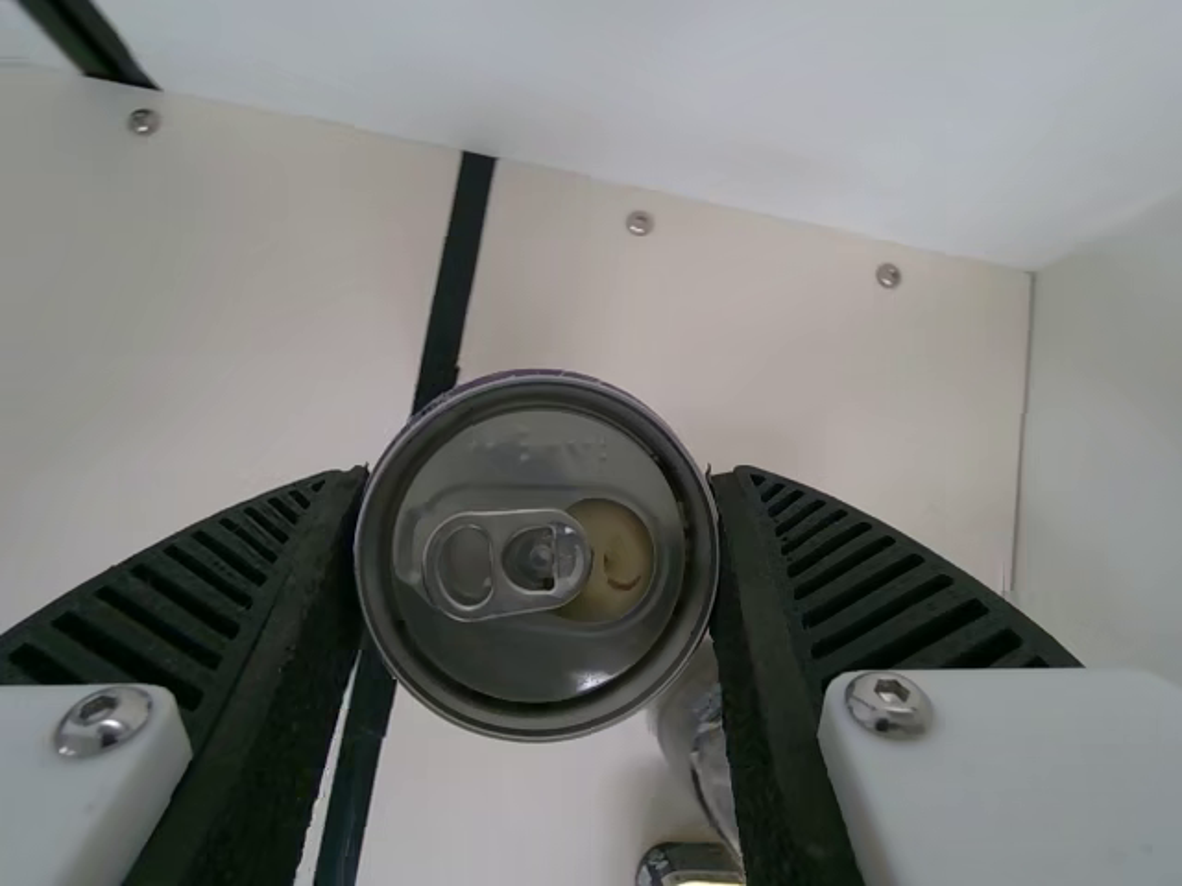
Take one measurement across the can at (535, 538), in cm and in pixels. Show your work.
True size ~ 5.4 cm
Edge pixels: (535, 371), (535, 741)
Size in pixels = 741 - 371 = 370 px
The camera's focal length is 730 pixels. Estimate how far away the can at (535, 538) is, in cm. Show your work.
Depth = focal length * true size / size in pixels = 730 * 5.4 / 370 = 10.7 cm
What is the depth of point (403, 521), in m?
0.11
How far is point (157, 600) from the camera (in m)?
0.08
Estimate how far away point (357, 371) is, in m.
0.35
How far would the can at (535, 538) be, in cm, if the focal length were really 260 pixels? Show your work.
Depth = focal length * true size / size in pixels = 260 * 5.4 / 370 = 3.8 cm
